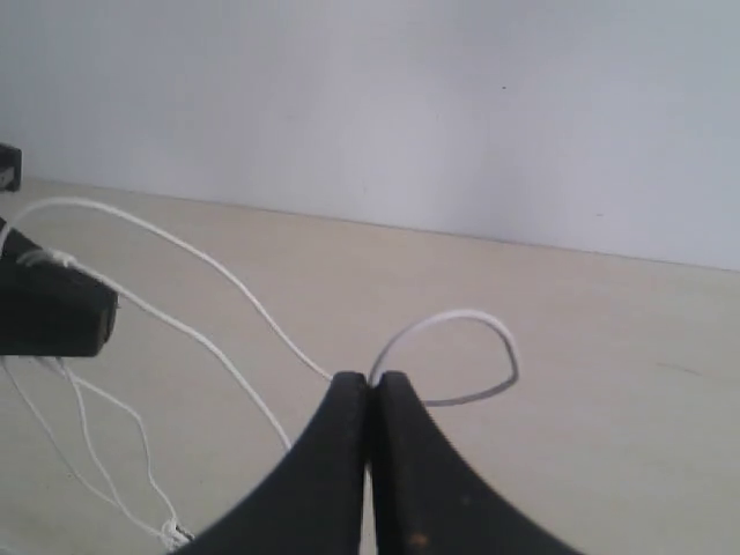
Question: what is distance between the spot at [254, 414] and the spot at [513, 383]
Give it in m. A rough figure will do. Digits only.
Answer: 0.21

Question: If I'm looking through this camera, how far away is the spot at [146, 379] in m? A rough figure will do. Digits only.
Answer: 0.50

Question: Depth reading at the spot at [177, 256] in m? A rough figure will do. Digits only.
Answer: 0.66

Question: How much farther off is the spot at [171, 326] than the spot at [616, 59] in m? A rough figure will do. Digits only.
Answer: 0.10

Question: What is the distance between the camera and the spot at [513, 383] in m? A rough figure will do. Digits only.
Answer: 0.44

Question: I need the actual distance from the spot at [146, 379] to the spot at [616, 59], not the on-screen one. Give it in m. A rough figure will do. Digits only.
Answer: 0.48

